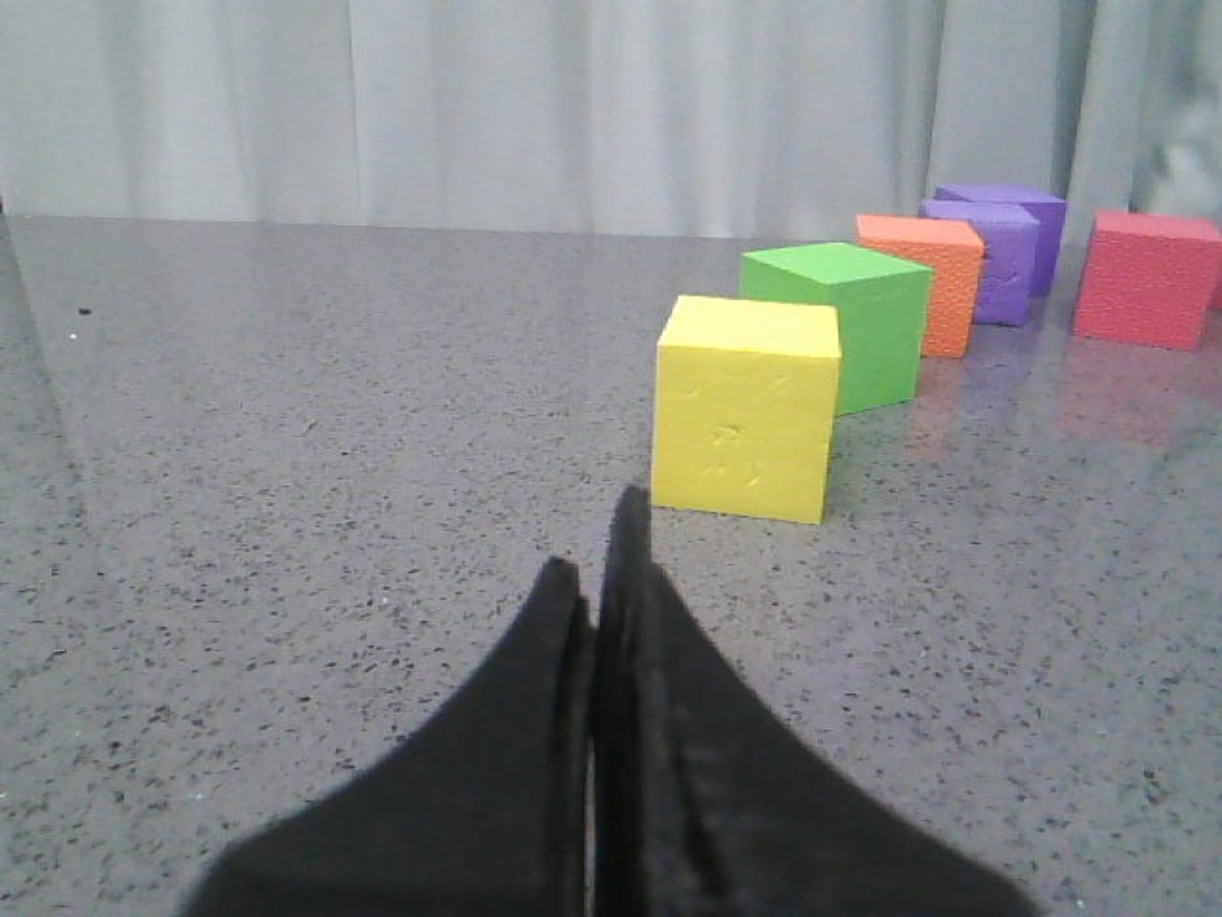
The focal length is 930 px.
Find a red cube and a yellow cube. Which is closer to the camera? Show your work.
Red cube: pixel (1152, 266), depth ≈ 50.1 cm
Yellow cube: pixel (749, 371), depth ≈ 30.7 cm
Compare the depths: 30.7 < 50.1
Closer: yellow cube
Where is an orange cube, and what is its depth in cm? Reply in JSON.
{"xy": [948, 247], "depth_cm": 46.8}
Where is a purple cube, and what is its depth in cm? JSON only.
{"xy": [1007, 230], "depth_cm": 52.2}
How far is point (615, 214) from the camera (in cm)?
75.7
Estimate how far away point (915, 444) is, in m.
0.391
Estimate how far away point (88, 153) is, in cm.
74.8
